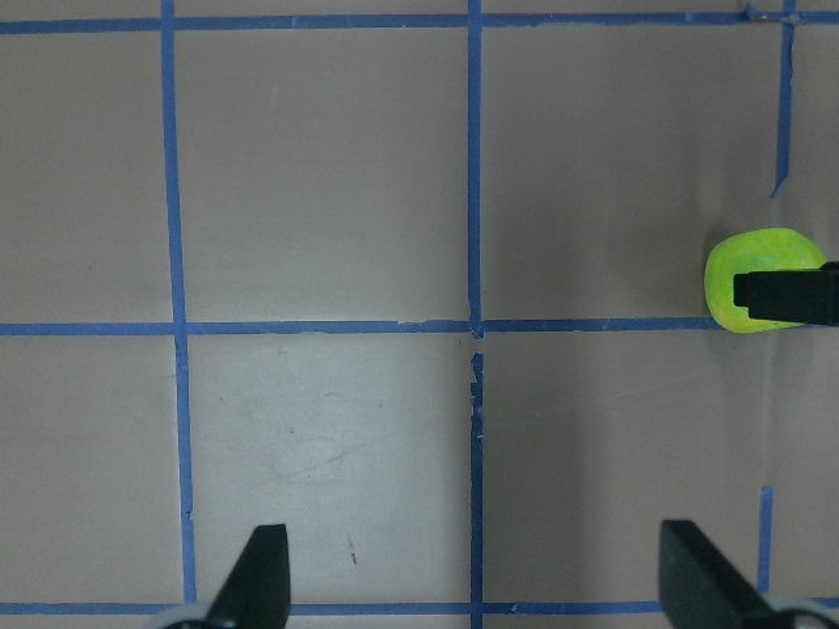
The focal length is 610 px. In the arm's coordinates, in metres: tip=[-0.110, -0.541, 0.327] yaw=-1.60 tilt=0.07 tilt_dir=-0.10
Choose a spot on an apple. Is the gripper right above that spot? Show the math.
Apple: pixel (768, 249)
Going straight down, the gripper lands at: (439, 371)
Error right in the picture: about 0.230 m
Error up in the picture: about 0.091 m
Picture right, in the arm's axes = (cos(yaw), sin(yaw)) = (cos(-1.60), sin(-1.60)) = (-0.029, -1.000)
Picture up, in the arm's axes = (-sin(yaw), cos(yaw)) = (1.000, -0.029)
Move = error right * picture right + error up * picture up = 0.230 * (-0.029, -1.000) + 0.091 * (1.000, -0.029) = (0.084, -0.233) m
Target = tip + move = (-0.110, -0.541) + (0.084, -0.233) = (-0.026, -0.774) m
Length of the move = sqrt(0.084^2 + (-0.233)^2) = 0.248 m
Lined up (within 0.02 m)? 0.248 >= 0.02, so no
